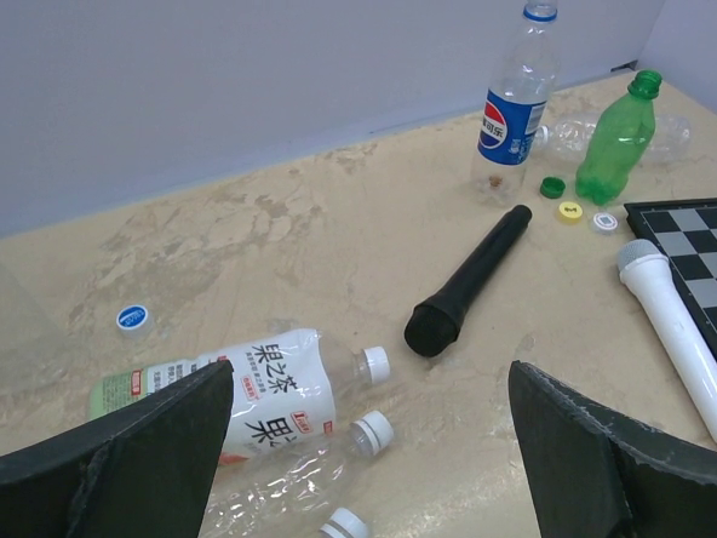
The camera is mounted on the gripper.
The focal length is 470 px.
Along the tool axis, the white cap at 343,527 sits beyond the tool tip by 0.015 m.
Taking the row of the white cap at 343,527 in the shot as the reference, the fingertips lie above it.
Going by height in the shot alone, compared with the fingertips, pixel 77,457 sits lower.
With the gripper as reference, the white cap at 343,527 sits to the left.
